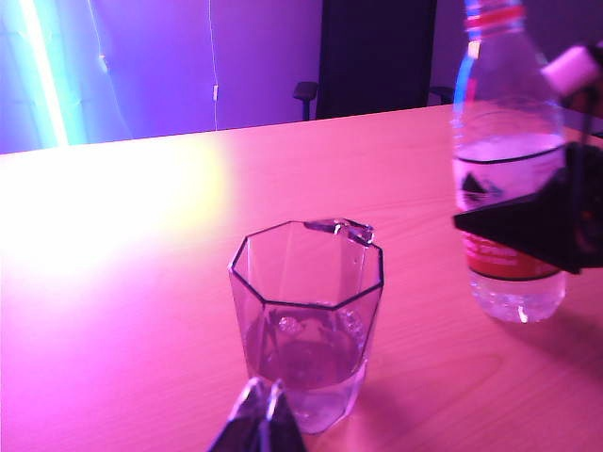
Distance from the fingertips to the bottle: 9 inches.
